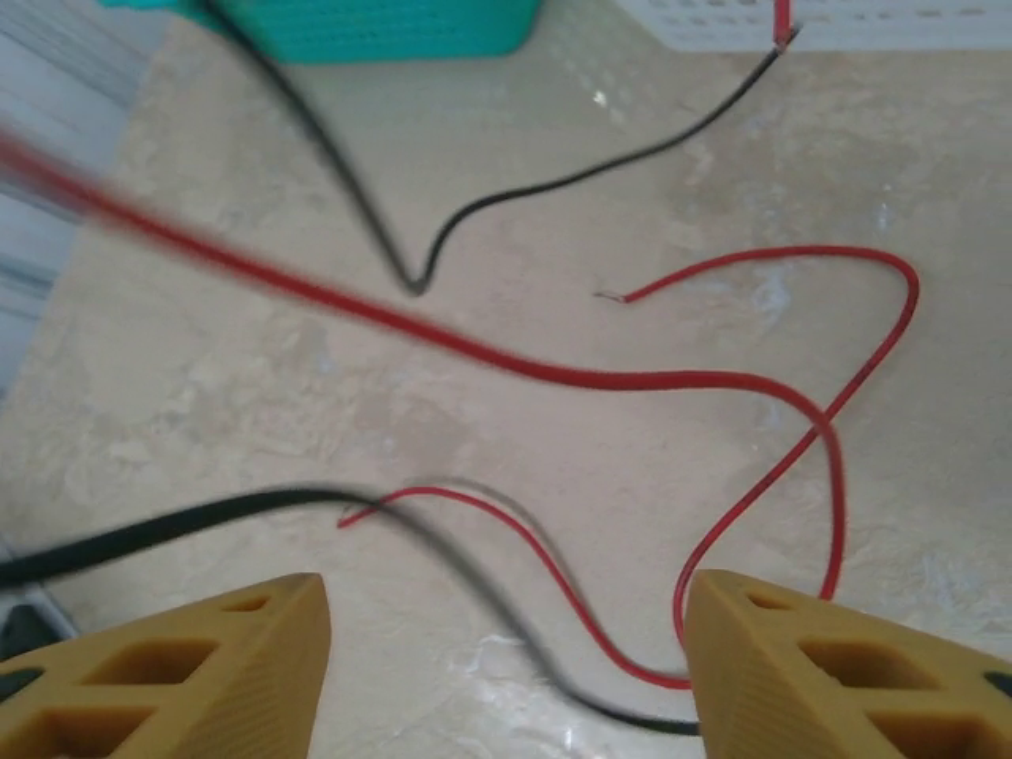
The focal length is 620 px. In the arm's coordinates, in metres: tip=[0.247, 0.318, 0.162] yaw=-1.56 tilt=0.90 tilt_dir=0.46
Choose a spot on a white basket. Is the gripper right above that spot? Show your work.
White basket: pixel (687, 24)
Going straight down, the gripper lands at: (710, 588)
Offset right in the picture ≈ 0.020 m, ignoring height (the point only appears left of the landing spot because of the viewpoint)
Offset up in the picture ≈ 0.203 m
Picture right, in the arm's axes = (cos(yaw), sin(yaw)) = (cos(-1.56), sin(-1.56)) = (0.011, -1.000)
Picture up, in the arm's axes = (-sin(yaw), cos(yaw)) = (1.000, 0.011)
Move = offset right · picture right + offset up · picture up = 0.020 · (0.011, -1.000) + 0.203 · (1.000, 0.011) = (0.203, -0.018) m
New position = tip + move = (0.247, 0.318) + (0.203, -0.018) = (0.450, 0.300) m
Length of the move = √(0.203² + (-0.018)²) = 0.204 m
Lined up (within 0.02 m)? 0.204 ≥ 0.02, so no
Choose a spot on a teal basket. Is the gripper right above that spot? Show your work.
Teal basket: pixel (301, 30)
Going straight down, the gripper lands at: (710, 588)
Offset right in the picture ≈ -0.174 m
Offset up in the picture ≈ 0.284 m
Picture right, in the arm's axes = (cos(yaw), sin(yaw)) = (cos(-1.56), sin(-1.56)) = (0.011, -1.000)
Picture up, in the arm's axes = (-sin(yaw), cos(yaw)) = (1.000, 0.011)
Move = offset right · picture right + offset up · picture up = -0.174 · (0.011, -1.000) + 0.284 · (1.000, 0.011) = (0.282, 0.177) m
New position = tip + move = (0.247, 0.318) + (0.282, 0.177) = (0.529, 0.495) m
Length of the move = √(0.282² + 0.177²) = 0.333 m
Lined up (within 0.02 m)? 0.333 ≥ 0.02, so no
